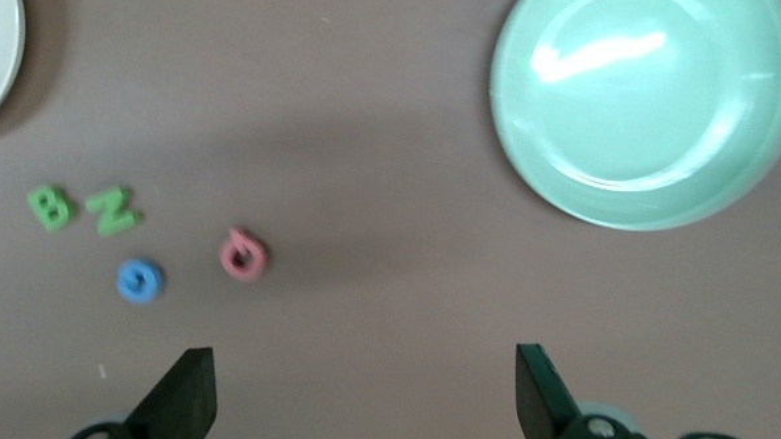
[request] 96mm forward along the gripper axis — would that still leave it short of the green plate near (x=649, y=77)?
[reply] Yes.
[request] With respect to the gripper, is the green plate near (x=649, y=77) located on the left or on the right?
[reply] right
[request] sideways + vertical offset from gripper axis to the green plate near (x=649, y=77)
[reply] Right by 189mm, up by 101mm.
